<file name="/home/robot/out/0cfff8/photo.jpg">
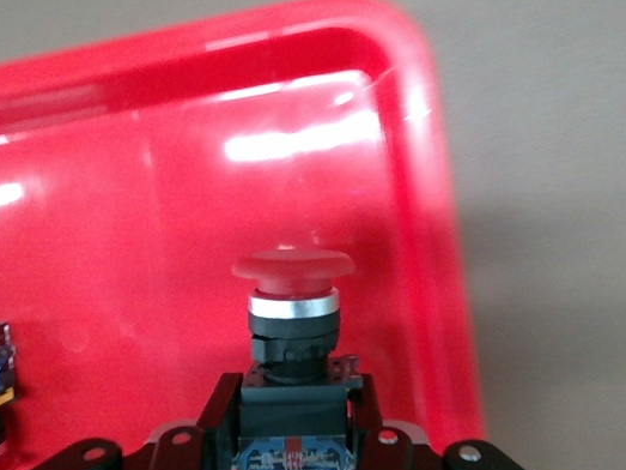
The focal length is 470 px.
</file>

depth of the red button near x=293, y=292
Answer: The red button near x=293, y=292 lies at roughly 146 millimetres from the camera.
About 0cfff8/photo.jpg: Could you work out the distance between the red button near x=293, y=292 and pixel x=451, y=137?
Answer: The red button near x=293, y=292 and pixel x=451, y=137 are 115 millimetres apart.
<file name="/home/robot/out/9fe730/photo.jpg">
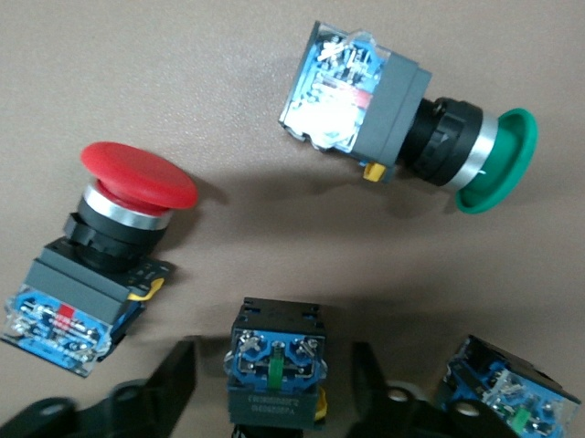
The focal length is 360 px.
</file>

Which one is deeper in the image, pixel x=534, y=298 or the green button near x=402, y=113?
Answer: Of the pair the green button near x=402, y=113 and pixel x=534, y=298, the one farther out is pixel x=534, y=298.
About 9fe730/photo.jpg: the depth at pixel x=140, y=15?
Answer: Along the camera's viewing axis, pixel x=140, y=15 is 130 millimetres out.
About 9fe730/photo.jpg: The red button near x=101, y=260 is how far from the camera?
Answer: The distance between the lens and the red button near x=101, y=260 is 120 millimetres.
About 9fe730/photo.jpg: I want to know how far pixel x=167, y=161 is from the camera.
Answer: From the look of it, pixel x=167, y=161 is 137 millimetres from the camera.
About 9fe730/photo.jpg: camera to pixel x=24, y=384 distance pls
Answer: The camera's distance to pixel x=24, y=384 comes out to 157 millimetres.
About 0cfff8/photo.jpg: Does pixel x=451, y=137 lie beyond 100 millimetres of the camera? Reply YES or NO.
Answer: YES
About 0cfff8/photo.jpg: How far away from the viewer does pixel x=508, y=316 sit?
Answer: Looking through the camera, pixel x=508, y=316 is about 218 millimetres away.
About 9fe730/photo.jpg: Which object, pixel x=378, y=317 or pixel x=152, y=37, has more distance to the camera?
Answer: Measured from the camera, the farther of pixel x=378, y=317 and pixel x=152, y=37 is pixel x=378, y=317.
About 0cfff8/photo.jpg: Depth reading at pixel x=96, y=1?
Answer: The camera is separated from pixel x=96, y=1 by 226 millimetres.
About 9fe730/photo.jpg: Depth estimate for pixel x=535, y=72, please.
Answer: Pixel x=535, y=72 lies at roughly 137 millimetres from the camera.
